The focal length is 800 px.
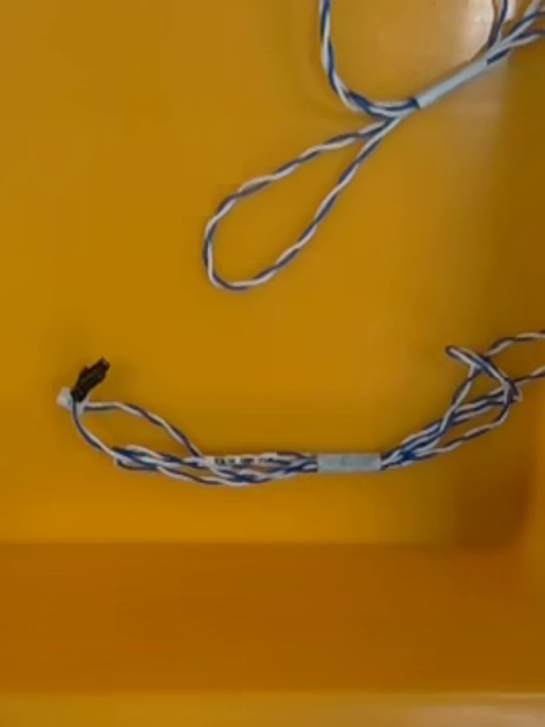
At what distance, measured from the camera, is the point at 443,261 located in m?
0.234

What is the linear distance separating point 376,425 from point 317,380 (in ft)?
0.078

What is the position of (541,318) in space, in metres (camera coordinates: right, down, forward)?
(0.079, -0.013, 0.244)

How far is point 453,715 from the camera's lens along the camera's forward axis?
0.203m

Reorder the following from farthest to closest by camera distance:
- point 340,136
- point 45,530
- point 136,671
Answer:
point 45,530, point 340,136, point 136,671

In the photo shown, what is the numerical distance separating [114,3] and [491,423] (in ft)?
0.528

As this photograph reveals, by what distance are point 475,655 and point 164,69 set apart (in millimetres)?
175

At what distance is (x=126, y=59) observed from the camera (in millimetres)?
205

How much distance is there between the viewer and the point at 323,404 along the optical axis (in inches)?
9.53

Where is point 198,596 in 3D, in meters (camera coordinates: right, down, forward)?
(-0.021, 0.067, 0.228)

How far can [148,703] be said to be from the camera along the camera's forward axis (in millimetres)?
190

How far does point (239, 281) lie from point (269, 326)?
0.016 m

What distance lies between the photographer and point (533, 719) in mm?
206

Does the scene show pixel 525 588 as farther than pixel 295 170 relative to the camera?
Yes

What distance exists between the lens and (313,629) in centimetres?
21.9

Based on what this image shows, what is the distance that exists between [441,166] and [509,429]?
3.31 inches

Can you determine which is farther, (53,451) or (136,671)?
(53,451)

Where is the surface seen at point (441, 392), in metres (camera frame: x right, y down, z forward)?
(0.050, 0.009, 0.247)

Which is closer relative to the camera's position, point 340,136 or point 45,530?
point 340,136

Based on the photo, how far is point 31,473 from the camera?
234 mm

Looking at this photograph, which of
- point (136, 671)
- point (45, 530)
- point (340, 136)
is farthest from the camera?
point (45, 530)

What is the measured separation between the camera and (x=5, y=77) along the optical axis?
0.202 metres

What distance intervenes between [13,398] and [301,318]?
0.087 m
